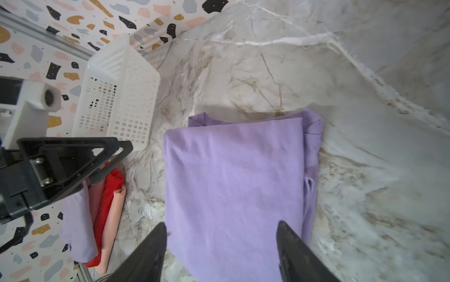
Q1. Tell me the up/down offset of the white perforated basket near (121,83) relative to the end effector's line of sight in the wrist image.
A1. That's 0.039 metres up, gripper frame.

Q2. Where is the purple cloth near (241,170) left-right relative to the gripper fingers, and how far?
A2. 0.027 metres right, roughly.

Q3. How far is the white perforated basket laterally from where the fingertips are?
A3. Close to 0.194 metres left.

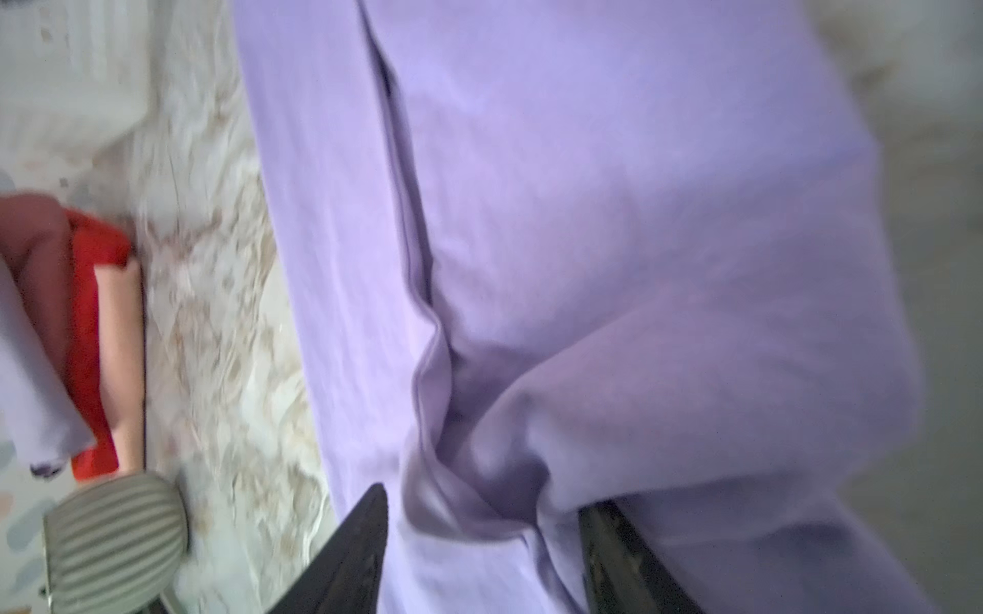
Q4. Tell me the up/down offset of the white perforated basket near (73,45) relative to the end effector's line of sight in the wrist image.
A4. That's 0.131 metres up, gripper frame.

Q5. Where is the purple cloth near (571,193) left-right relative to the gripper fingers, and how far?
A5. 0.024 metres right, roughly.

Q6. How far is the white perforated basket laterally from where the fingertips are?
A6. Close to 0.289 metres left.

